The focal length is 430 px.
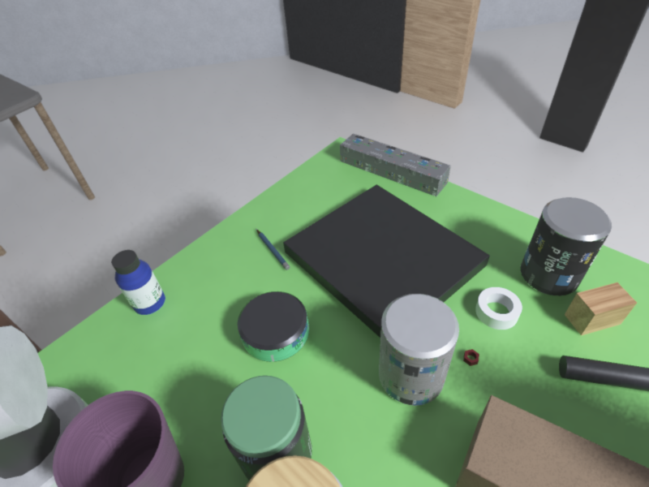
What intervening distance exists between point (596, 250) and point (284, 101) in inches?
79.84

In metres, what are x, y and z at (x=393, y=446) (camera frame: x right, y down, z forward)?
(0.071, 0.208, 0.448)

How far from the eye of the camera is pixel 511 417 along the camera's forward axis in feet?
1.298

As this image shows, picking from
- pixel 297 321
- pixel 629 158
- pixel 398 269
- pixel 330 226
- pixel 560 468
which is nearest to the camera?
pixel 560 468

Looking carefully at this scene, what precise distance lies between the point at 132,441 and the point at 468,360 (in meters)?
0.370

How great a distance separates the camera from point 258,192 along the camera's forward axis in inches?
70.29

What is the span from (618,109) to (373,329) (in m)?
2.146

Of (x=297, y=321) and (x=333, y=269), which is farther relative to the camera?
(x=333, y=269)

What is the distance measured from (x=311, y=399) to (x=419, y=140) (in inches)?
66.30

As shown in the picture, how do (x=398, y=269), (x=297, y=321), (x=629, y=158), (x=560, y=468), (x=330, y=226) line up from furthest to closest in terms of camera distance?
(x=629, y=158)
(x=330, y=226)
(x=398, y=269)
(x=297, y=321)
(x=560, y=468)

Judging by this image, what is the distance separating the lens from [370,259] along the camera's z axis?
1.956ft

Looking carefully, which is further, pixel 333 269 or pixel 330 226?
pixel 330 226

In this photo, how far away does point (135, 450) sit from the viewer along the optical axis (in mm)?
446

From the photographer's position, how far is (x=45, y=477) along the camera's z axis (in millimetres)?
414

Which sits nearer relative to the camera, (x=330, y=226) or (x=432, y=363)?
(x=432, y=363)

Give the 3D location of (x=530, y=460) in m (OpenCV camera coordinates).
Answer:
(0.175, 0.185, 0.370)

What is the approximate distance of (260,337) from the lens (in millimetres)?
507

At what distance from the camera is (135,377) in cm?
52.0

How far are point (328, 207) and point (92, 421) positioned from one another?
442 mm

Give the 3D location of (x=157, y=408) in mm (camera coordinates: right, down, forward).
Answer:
(-147, 146, 384)

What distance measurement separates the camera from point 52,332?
1.366 metres

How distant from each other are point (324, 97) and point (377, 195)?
176.1 centimetres

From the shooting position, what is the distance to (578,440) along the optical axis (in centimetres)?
37.9
